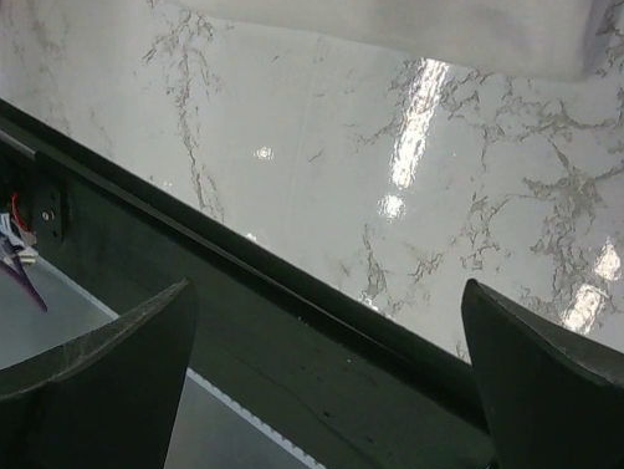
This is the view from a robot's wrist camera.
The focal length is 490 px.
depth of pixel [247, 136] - 31.4 cm
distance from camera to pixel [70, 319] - 53.5 cm
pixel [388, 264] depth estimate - 28.6 cm
